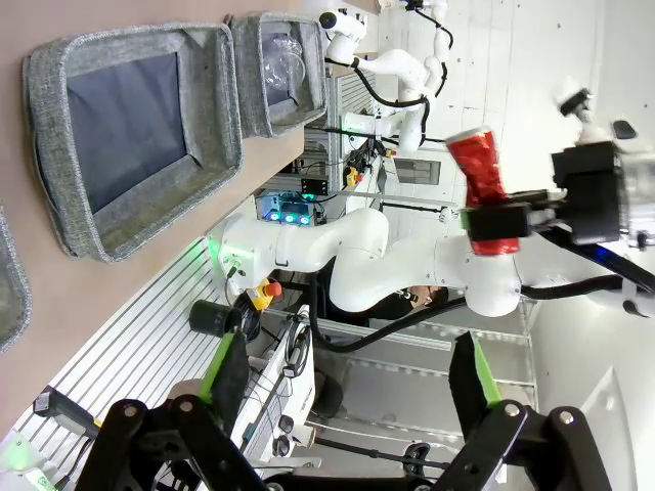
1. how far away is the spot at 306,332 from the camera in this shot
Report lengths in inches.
That's 48.7 in.
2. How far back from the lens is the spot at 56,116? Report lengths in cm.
It's about 23.2 cm away.
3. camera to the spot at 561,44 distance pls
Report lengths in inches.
That's 93.2 in.
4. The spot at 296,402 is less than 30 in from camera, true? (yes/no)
no
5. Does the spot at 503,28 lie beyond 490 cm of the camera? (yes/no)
no
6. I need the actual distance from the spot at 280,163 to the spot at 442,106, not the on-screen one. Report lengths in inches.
Approximately 105.4 in.
